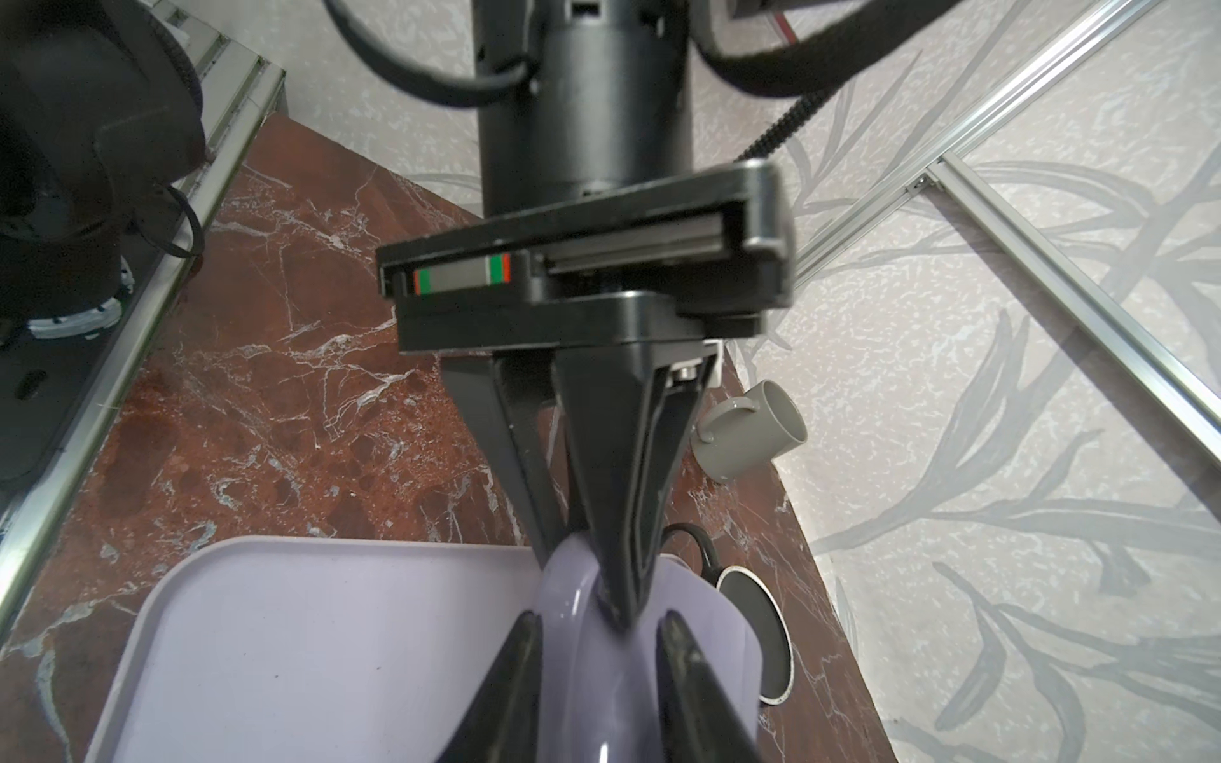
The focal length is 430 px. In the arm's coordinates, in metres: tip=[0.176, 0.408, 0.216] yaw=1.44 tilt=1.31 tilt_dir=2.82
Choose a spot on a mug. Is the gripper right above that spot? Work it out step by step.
Mug: at (594, 685)
Spot straight below the gripper: (566, 641)
Offset right in the picture ≈ 0.012 m
Offset up in the picture ≈ -0.006 m
Picture right, in the arm's axes = (cos(yaw), sin(yaw)) = (cos(1.44), sin(1.44)) = (0.130, 0.991)
Picture up, in the arm's axes = (-sin(yaw), cos(yaw)) = (-0.991, 0.130)
Move = offset right * picture right + offset up * picture up = 0.012 * (0.130, 0.991) + (-0.006) * (-0.991, 0.130) = (0.008, 0.011) m
Target = tip + move = (0.176, 0.408) + (0.008, 0.011) = (0.184, 0.419) m
Length of the move = sqrt(0.008^2 + 0.011^2) = 0.014 m
Lined up (within 0.02 m)? 0.014 < 0.02, so yes
